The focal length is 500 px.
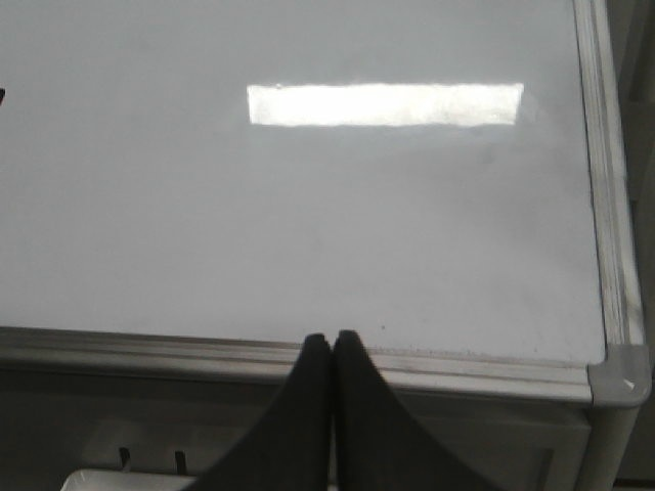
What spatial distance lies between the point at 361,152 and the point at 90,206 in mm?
164

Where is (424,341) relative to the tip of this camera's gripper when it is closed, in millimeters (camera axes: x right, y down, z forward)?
(50, 26, 155)

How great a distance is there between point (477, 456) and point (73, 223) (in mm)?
275

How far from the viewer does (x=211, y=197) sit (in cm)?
29.7

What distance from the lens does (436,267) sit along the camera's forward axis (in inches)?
11.10

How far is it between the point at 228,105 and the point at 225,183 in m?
0.051

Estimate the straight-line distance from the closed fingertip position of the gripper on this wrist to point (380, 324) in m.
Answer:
0.161

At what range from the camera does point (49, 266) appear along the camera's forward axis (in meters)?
0.289

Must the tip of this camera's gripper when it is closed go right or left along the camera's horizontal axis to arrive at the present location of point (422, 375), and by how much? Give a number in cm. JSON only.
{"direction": "right", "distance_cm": 4.7}

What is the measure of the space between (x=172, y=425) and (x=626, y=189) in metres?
0.311

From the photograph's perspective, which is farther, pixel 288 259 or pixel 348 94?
pixel 348 94

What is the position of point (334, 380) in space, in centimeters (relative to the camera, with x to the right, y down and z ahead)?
(0.0, 2.6, 9.1)

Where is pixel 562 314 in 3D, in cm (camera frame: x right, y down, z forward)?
(12.5, 4.3, 27.3)

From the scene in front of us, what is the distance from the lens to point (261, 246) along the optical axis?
28.8cm

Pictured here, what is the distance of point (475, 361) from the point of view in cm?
26.7

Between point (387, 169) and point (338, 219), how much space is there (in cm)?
4.3

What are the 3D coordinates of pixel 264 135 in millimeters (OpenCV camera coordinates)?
(-41, -61, 306)

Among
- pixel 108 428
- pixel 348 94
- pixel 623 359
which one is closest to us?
pixel 623 359

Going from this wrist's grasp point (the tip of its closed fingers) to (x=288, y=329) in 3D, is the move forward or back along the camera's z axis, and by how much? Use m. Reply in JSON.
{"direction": "forward", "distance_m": 0.159}

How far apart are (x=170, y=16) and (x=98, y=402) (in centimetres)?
24.6

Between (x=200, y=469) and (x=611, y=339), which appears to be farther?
(x=200, y=469)

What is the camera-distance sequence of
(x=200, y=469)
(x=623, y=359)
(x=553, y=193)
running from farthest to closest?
(x=200, y=469) > (x=553, y=193) > (x=623, y=359)

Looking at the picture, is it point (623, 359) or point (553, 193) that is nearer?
point (623, 359)

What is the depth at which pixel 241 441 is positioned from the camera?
0.074 metres

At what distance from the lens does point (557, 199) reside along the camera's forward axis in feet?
0.949

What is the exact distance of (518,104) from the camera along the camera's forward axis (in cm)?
30.6

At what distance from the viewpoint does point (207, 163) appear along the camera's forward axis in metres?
0.303
